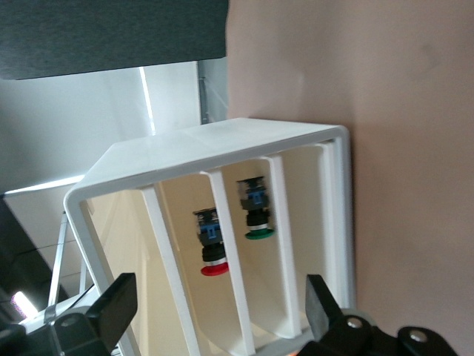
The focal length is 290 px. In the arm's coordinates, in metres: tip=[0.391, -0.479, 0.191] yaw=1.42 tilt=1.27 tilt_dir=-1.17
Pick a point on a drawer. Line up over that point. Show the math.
Drawer: at (231, 252)
Where the gripper would land: (465, 206)
Gap right in the picture ≈ -0.100 m
Gap up in the picture ≈ -0.092 m
Picture right, in the arm's axes = (cos(yaw), sin(yaw)) = (cos(1.42), sin(1.42)) = (0.150, 0.989)
Picture up, in the arm's axes = (-sin(yaw), cos(yaw)) = (-0.989, 0.150)
Move = gap right · picture right + gap up · picture up = -0.100 · (0.150, 0.989) + (-0.092) · (-0.989, 0.150) = (0.076, -0.113) m
Goal = tip + move = (0.391, -0.479) + (0.076, -0.113) = (0.467, -0.592) m
Distance to move = √(0.076² + (-0.113)²) = 0.136 m
Lined up to begin with (within 0.02 m)? 0.136 ≥ 0.02, so no
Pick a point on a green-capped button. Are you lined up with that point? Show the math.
Green-capped button: at (258, 222)
Where the gripper would land: (465, 206)
Gap right in the picture ≈ -0.148 m
Gap up in the picture ≈ -0.110 m
Picture right, in the arm's axes = (cos(yaw), sin(yaw)) = (cos(1.42), sin(1.42)) = (0.150, 0.989)
Picture up, in the arm's axes = (-sin(yaw), cos(yaw)) = (-0.989, 0.150)
Move = gap right · picture right + gap up · picture up = -0.148 · (0.150, 0.989) + (-0.110) · (-0.989, 0.150) = (0.087, -0.163) m
Goal = tip + move = (0.391, -0.479) + (0.087, -0.163) = (0.478, -0.642) m
Distance to move = √(0.087² + (-0.163)²) = 0.185 m
Lined up (within 0.02 m)? 0.185 ≥ 0.02, so no
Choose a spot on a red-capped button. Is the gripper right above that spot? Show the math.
Red-capped button: at (212, 268)
Where the gripper would land: (465, 206)
Gap right in the picture ≈ -0.123 m
Gap up in the picture ≈ -0.137 m
Picture right, in the arm's axes = (cos(yaw), sin(yaw)) = (cos(1.42), sin(1.42)) = (0.150, 0.989)
Picture up, in the arm's axes = (-sin(yaw), cos(yaw)) = (-0.989, 0.150)
Move = gap right · picture right + gap up · picture up = -0.123 · (0.150, 0.989) + (-0.137) · (-0.989, 0.150) = (0.117, -0.142) m
Goal = tip + move = (0.391, -0.479) + (0.117, -0.142) = (0.508, -0.621) m
Distance to move = √(0.117² + (-0.142)²) = 0.184 m
Lined up (within 0.02 m)? 0.184 ≥ 0.02, so no
